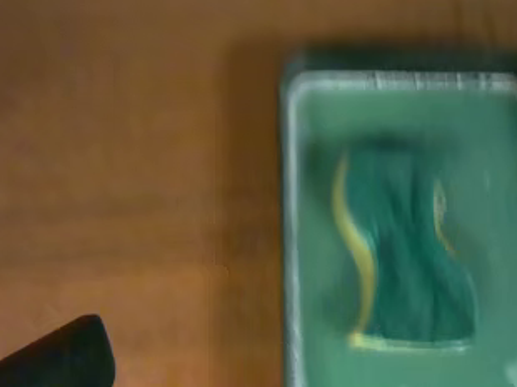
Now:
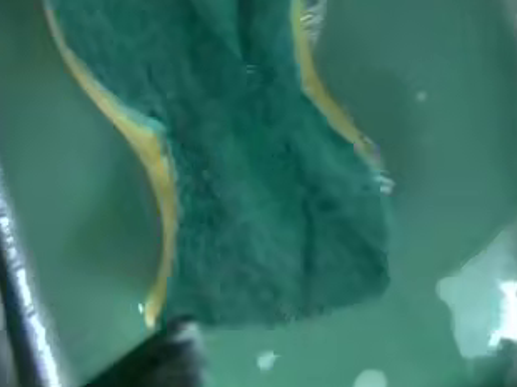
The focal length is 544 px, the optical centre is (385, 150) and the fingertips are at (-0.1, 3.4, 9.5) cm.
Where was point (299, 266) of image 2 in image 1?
[430, 314]
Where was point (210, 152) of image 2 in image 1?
[395, 253]
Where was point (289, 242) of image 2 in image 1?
[428, 307]
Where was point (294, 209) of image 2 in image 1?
[432, 290]
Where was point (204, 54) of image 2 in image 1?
[397, 215]
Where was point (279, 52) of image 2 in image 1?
[426, 218]
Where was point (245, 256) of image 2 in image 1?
[406, 305]
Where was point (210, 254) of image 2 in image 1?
[390, 302]
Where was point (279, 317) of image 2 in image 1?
[419, 336]
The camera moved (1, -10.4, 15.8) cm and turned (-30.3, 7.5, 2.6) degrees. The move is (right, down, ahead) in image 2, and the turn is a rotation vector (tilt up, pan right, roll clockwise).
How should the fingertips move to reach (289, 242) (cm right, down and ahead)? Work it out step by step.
In image 1: (428, 307)
Lens distortion: small
With the camera's turn undone = (428, 307) rotated by (30.3, -7.5, -2.6) degrees = (355, 12)
Shift in y = 12 − 242 = -230 px
Pixels from centre = 12 − 150 = -138 px
Depth = (focal length × move down − pixels from centre × move ahead) ÷ shift = (544 × (-10.4) − (-138) × 15.8) ÷ (-230) = (-5657.6 − (-2180.4)) ÷ (-230) = -3477.2 ÷ (-230) = 15.1 cm
Right of the camera = (x − centre x) × depth ÷ focal length = (289 − 385) × 15.1 ÷ 544 = -2.7 cm
Down from the camera = (y − centre y) × depth ÷ focal length = (242 − 150) × 15.1 ÷ 544 = 2.6 cm
Offset = (right, down, depth) − fingertips = (-2.7, 2.6, 15.1) − (-0.1, 3.4, 9.5) = (-2.6, -0.8, 5.6) cm
Between the fingers? no
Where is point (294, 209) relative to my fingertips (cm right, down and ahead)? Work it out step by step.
In image 1: (432, 290)
Lens distortion: small
With the camera's turn undone = (432, 290) rotated by (30.3, -7.5, -2.6) degrees = (359, -6)
Shift in y = -6 − 209 = -215 px
Pixels from centre = -6 − 150 = -156 px
Depth = (focal length × move down − pixels from centre × move ahead) ÷ shift = (544 × (-10.4) − (-156) × 15.8) ÷ (-215) = (-5657.6 − (-2464.8)) ÷ (-215) = -3192.8 ÷ (-215) = 14.9 cm
Right of the camera = (x − centre x) × depth ÷ focal length = (294 − 385) × 14.9 ÷ 544 = -2.5 cm
Down from the camera = (y − centre y) × depth ÷ focal length = (209 − 150) × 14.9 ÷ 544 = 1.6 cm
Offset = (right, down, depth) − fingertips = (-2.5, 1.6, 14.9) − (-0.1, 3.4, 9.5) = (-2.4, -1.8, 5.4) cm
Between the fingers? no
